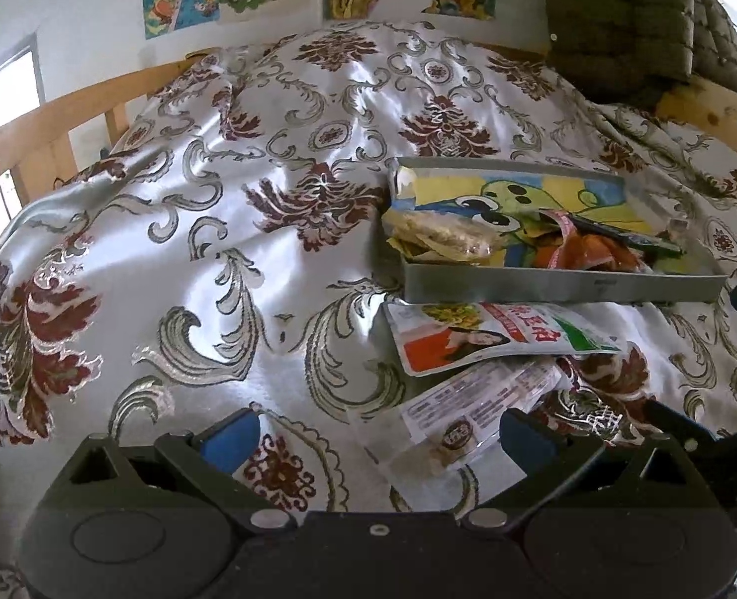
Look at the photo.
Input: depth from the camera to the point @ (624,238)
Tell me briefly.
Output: 11.2 inches.
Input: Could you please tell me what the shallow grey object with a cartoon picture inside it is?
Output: A shallow tray or box
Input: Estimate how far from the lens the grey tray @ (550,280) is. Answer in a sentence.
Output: It's 10.4 inches away.
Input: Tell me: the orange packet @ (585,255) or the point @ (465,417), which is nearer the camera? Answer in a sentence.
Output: The point @ (465,417) is in front.
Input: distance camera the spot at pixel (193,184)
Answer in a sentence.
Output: The depth is 12.4 inches.
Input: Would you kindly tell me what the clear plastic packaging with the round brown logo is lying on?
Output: The patterned cloth
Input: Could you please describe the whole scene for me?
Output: A black two-fingered gripper with blue pads is held over a shiny, silvery-white cloth patterned with dark red flowers and scrolls. A shallow grey tray with a colourful cartoon picture inside holds several packets, and more packaging lies on the cloth in front of it. Wooden rails and bright pictures on a pale wall can be seen in the background.
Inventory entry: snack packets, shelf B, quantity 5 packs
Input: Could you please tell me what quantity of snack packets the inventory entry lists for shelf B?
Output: The entry lists 5 packs of snack packets for shelf B.
